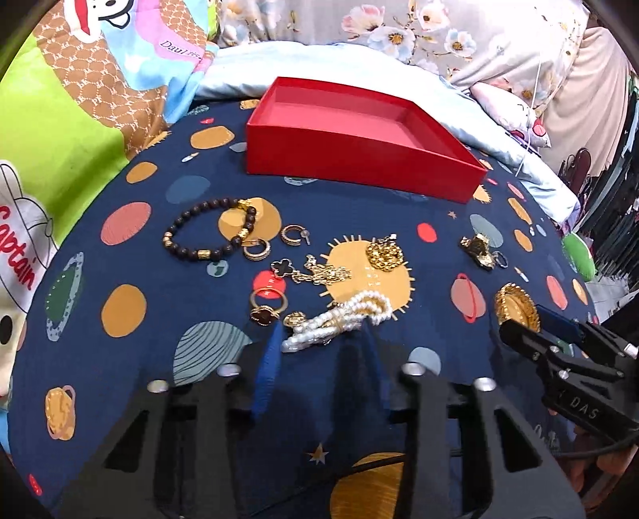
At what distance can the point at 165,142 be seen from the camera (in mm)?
234

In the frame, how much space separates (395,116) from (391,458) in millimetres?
464

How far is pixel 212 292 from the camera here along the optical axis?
0.432ft

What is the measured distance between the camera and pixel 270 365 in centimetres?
8.3

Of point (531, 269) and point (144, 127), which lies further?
point (144, 127)

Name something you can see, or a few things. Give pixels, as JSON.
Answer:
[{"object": "dark bead bracelet", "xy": [211, 235]}, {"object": "white pearl bracelet", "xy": [339, 319]}, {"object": "empty red box", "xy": [359, 131]}]

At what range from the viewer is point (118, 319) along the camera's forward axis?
106 millimetres

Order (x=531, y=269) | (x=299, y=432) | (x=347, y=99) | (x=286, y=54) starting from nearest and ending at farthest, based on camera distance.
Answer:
1. (x=299, y=432)
2. (x=531, y=269)
3. (x=347, y=99)
4. (x=286, y=54)

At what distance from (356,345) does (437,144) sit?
0.984 feet

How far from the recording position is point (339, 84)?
32.5 cm

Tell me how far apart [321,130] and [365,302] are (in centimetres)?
13.3

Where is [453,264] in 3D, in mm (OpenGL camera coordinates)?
(110, -4, -182)

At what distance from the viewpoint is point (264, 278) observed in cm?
14.5

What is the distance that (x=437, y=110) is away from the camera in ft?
1.43

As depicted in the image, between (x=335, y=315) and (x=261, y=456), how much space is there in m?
0.08

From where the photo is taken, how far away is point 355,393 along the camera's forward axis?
0.365 ft

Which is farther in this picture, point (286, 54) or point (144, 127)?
point (286, 54)

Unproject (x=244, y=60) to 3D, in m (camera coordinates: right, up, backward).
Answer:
(-0.198, 0.520, -0.461)
